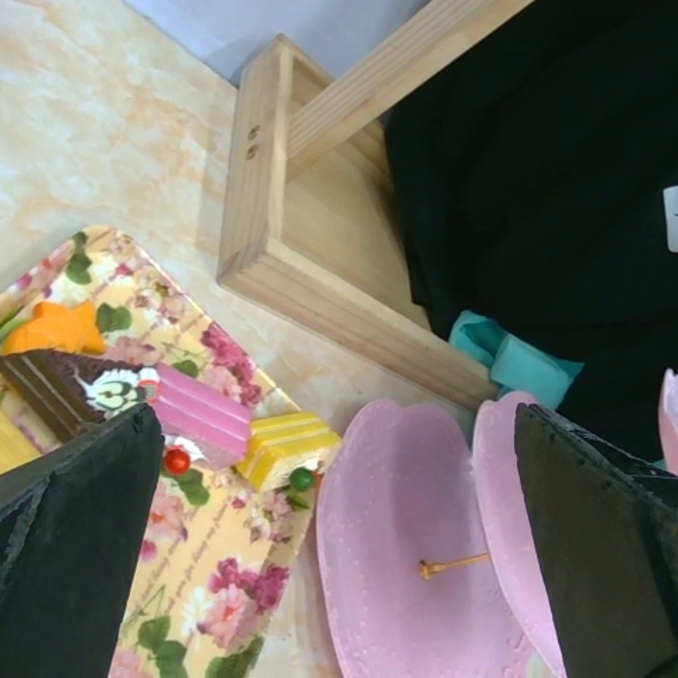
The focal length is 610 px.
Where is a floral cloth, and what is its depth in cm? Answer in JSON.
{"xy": [223, 533], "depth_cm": 34.2}
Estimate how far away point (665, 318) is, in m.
0.47
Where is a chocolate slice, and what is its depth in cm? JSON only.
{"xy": [74, 387], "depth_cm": 26.1}
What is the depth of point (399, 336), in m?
0.48
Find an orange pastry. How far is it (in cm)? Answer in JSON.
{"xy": [62, 328], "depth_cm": 30.1}
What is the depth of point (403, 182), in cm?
59.3
